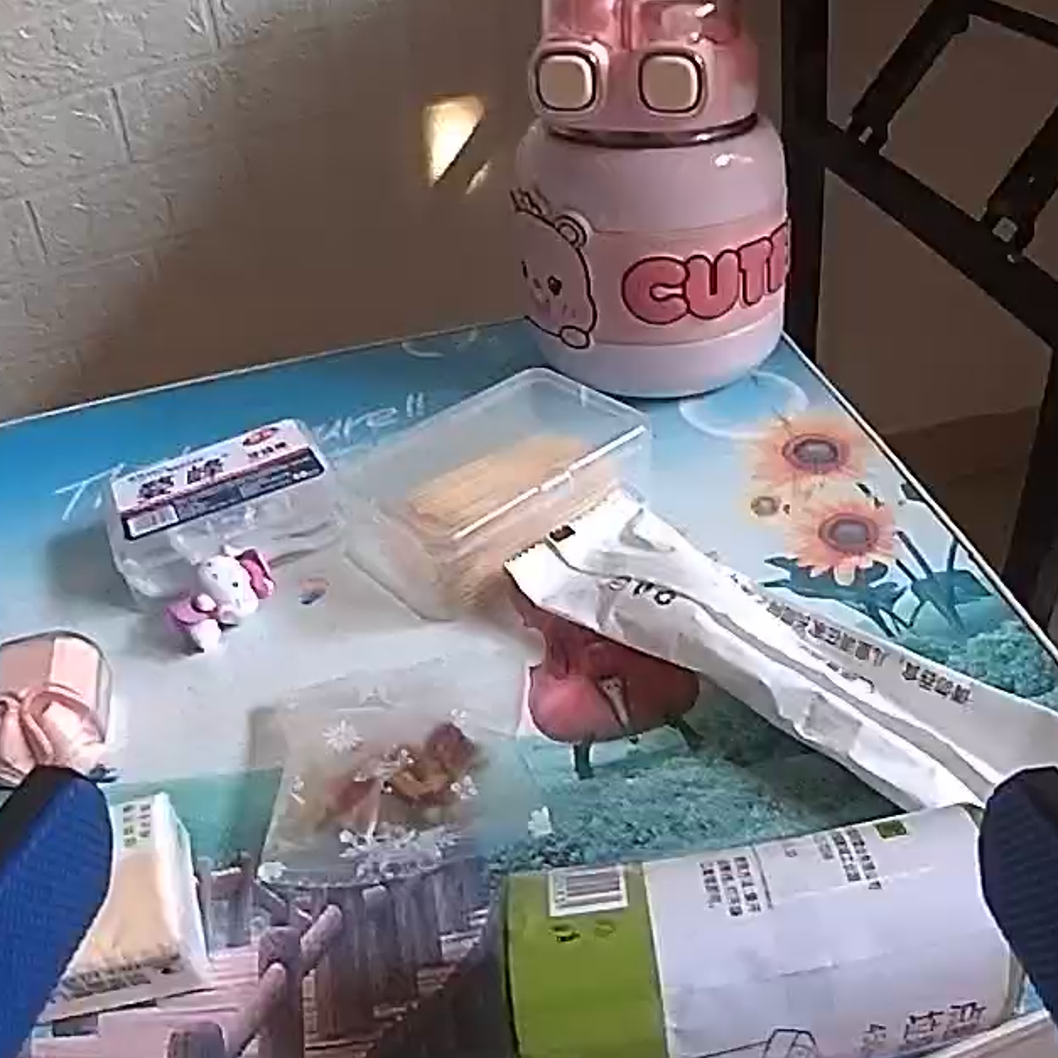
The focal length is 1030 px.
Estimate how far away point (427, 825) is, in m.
0.23
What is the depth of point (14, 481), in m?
0.40
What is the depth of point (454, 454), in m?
0.35
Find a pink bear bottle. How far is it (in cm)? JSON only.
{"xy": [648, 166], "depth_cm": 34.3}
